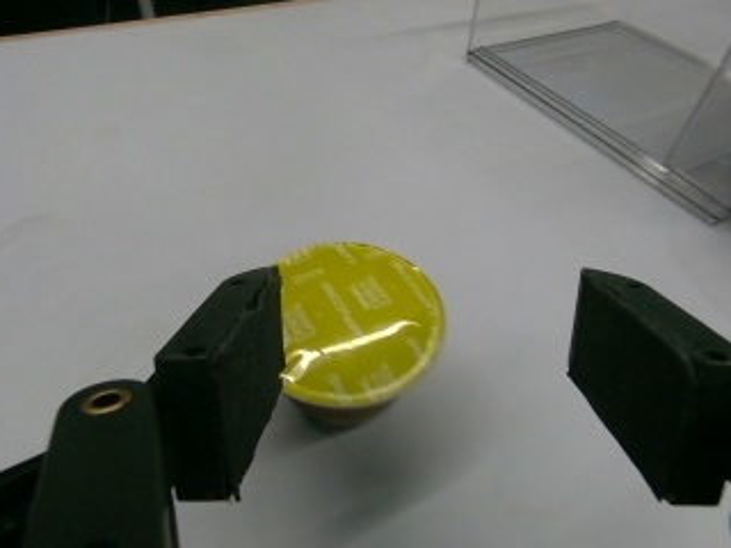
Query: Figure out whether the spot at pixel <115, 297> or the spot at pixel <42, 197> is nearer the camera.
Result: the spot at pixel <115, 297>
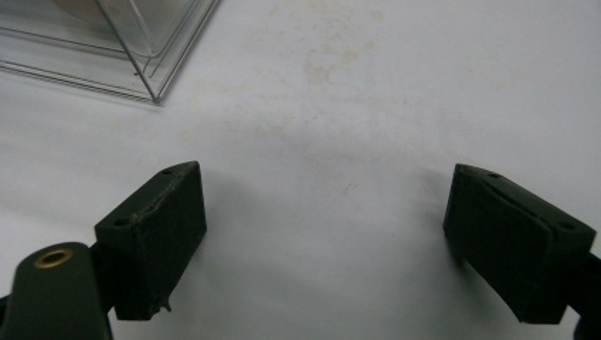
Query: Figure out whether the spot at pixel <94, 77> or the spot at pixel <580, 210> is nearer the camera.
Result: the spot at pixel <580, 210>
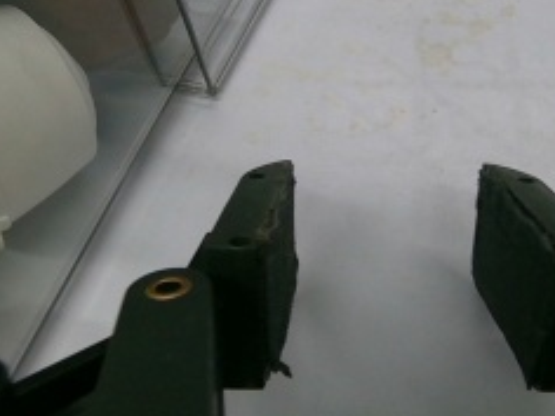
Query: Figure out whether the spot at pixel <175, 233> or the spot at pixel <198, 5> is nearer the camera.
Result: the spot at pixel <175, 233>
